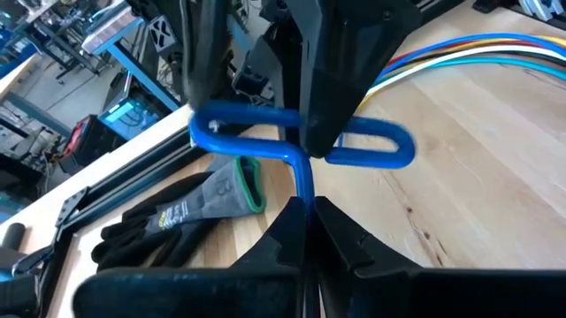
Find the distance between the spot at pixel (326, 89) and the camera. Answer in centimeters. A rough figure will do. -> 12
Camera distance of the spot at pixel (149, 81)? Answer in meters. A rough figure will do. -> 1.63
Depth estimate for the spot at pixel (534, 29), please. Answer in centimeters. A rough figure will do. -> 30
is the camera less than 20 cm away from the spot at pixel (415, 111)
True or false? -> False
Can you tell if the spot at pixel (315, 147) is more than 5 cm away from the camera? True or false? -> True
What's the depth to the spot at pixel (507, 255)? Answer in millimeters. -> 203
